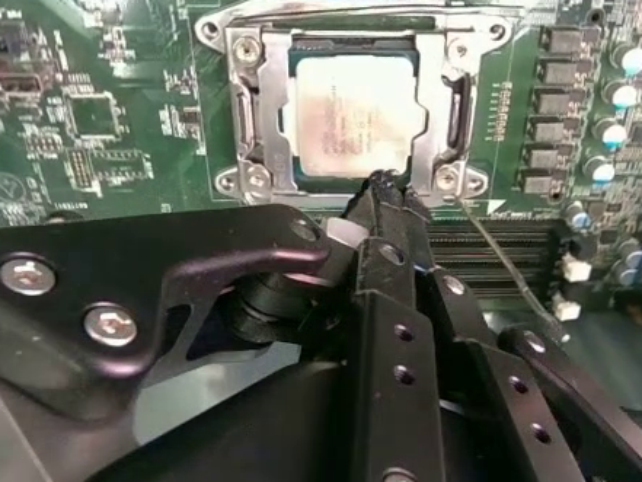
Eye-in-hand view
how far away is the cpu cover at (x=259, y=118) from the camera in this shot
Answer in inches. approx. 7.9 in
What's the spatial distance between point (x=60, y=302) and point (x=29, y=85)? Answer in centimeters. approx. 14.9 cm
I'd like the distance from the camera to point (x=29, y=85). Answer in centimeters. approx. 19.1 cm
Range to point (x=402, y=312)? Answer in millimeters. approx. 97 mm
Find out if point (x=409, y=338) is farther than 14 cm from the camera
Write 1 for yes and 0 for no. 0
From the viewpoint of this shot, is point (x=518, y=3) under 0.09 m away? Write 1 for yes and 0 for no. 0
